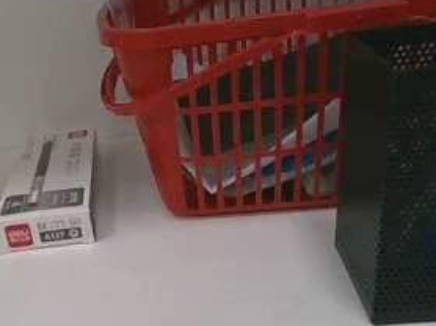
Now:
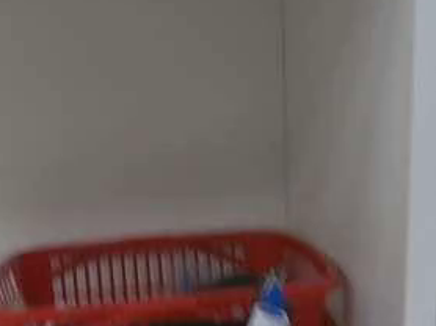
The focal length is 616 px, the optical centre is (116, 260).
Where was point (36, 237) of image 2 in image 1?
out of view
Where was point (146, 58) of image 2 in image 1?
out of view
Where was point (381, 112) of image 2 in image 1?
out of view
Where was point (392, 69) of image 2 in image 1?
out of view
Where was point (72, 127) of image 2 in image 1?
out of view
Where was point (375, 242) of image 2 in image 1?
out of view
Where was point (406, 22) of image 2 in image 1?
out of view
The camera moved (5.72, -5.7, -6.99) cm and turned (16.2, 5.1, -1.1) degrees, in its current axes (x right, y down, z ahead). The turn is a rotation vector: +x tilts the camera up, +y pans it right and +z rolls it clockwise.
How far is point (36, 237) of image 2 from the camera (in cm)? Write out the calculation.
Same point in image 1: out of view, so can't triangulate
Depth ≈ 56.0 cm
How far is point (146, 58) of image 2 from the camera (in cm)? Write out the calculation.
Same point in image 1: out of view, so can't triangulate
Depth ≈ 51.9 cm
